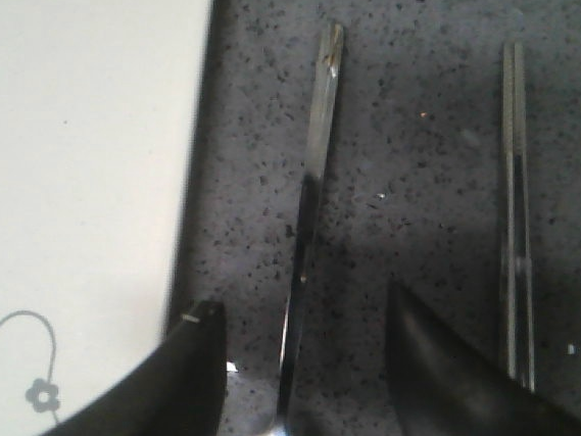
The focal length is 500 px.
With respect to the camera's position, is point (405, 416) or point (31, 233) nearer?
point (405, 416)

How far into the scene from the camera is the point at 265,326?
176 mm

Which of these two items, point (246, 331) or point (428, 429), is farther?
point (246, 331)

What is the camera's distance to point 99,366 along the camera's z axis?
0.176m

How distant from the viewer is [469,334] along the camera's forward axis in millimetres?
173

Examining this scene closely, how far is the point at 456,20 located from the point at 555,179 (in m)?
0.066

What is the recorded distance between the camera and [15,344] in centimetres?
17.8

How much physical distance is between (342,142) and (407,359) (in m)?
0.100

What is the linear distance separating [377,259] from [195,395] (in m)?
0.102

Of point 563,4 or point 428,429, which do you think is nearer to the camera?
point 428,429

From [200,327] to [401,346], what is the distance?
39 mm

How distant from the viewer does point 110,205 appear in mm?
179

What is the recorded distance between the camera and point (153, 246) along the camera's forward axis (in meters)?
0.177

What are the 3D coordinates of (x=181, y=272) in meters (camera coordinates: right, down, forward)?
(-0.038, 0.019, 0.178)

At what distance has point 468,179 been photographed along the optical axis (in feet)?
0.576

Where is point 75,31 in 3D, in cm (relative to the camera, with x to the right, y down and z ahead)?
(-7.8, -6.8, 18.2)

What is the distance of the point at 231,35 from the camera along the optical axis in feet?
0.597

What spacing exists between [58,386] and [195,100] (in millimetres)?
108

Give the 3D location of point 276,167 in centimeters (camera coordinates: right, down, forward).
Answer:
(-0.5, -1.8, 17.9)

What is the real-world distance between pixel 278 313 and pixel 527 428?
0.116 m

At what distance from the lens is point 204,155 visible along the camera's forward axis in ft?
0.590
